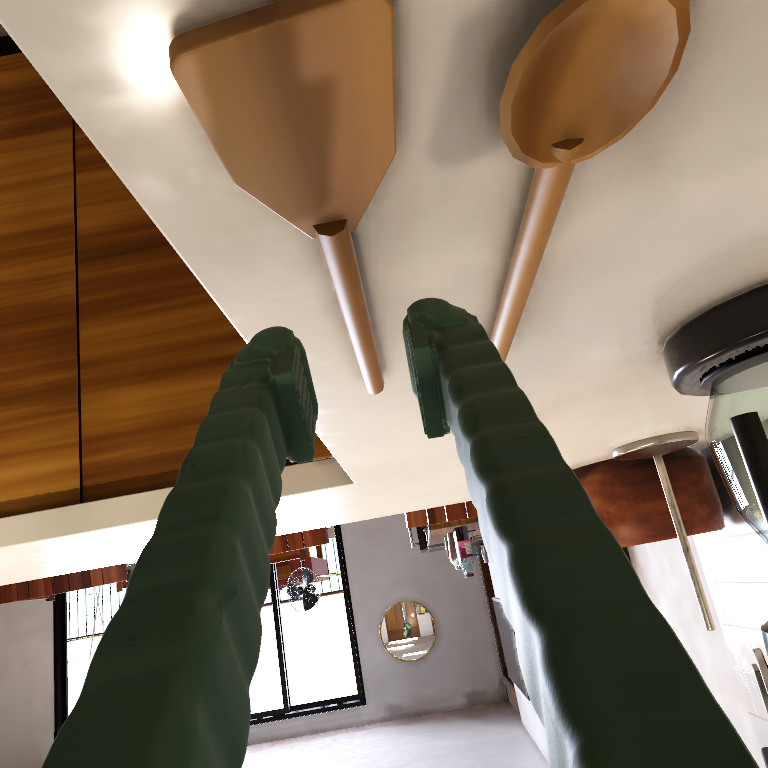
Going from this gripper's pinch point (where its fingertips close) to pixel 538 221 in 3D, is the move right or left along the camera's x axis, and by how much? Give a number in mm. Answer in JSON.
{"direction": "right", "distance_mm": 68}

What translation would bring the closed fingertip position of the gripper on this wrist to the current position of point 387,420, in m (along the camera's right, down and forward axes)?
(0.012, 0.036, 0.301)

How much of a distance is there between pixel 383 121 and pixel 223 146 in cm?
4.6

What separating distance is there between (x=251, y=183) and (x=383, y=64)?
0.190 ft

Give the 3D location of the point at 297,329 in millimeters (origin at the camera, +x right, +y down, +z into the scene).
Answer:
(-45, -28, 325)

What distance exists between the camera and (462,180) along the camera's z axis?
22.6 cm

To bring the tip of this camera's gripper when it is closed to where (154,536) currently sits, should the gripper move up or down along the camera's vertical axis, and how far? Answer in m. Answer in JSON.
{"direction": "down", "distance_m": 0.035}

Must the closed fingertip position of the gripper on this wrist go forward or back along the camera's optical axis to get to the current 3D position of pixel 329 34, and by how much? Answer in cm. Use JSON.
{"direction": "back", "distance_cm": 8.4}

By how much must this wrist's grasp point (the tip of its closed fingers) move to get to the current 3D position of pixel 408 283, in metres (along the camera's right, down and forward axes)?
(0.021, -0.042, 0.063)

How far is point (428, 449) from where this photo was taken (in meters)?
0.68

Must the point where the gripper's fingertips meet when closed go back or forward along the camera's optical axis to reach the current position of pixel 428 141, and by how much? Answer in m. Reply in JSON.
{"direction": "back", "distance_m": 0.031}

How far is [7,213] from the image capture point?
39.55 inches

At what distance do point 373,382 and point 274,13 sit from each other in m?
0.26

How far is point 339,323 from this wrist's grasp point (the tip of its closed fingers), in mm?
98

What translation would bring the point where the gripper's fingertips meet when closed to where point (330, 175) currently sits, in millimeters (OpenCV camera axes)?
(-8, -61, -34)

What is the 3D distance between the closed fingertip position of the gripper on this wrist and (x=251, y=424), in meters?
0.07

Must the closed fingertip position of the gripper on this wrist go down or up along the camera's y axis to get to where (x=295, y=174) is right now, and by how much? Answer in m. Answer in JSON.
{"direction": "up", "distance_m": 0.060}

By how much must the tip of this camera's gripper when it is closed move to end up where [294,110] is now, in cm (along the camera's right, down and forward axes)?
(-1.5, -6.9, -6.3)

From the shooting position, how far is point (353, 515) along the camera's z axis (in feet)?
3.77

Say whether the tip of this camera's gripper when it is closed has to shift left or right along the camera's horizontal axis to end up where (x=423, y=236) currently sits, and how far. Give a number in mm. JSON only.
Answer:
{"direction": "right", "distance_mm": 25}
